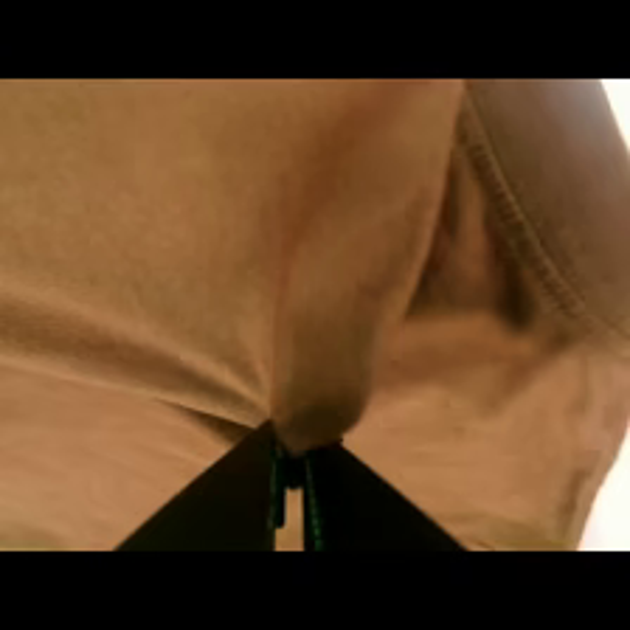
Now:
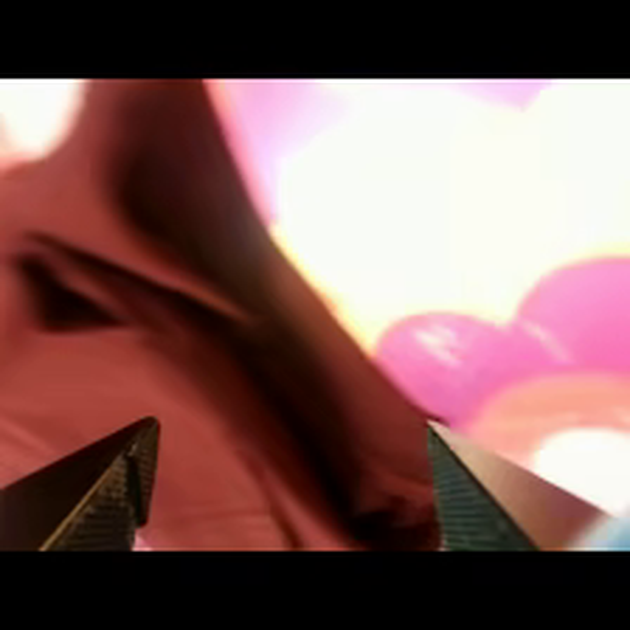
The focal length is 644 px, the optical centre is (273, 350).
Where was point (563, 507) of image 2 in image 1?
on the gripper
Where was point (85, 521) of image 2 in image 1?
on the gripper
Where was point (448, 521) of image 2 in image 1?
on the gripper
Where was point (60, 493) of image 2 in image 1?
on the gripper
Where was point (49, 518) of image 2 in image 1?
on the gripper
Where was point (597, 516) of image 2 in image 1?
on the gripper
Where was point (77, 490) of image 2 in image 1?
on the gripper
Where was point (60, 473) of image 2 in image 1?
on the gripper
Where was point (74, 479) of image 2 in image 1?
on the gripper
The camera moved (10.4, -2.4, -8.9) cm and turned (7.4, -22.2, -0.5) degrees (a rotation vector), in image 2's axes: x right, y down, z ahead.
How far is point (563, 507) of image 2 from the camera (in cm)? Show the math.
Match in image 1: it moves with the camera, so can't triangulate
Estimated depth ~ 11.4 cm
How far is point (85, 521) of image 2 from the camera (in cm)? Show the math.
Match in image 1: it moves with the camera, so can't triangulate
Estimated depth ~ 12.3 cm
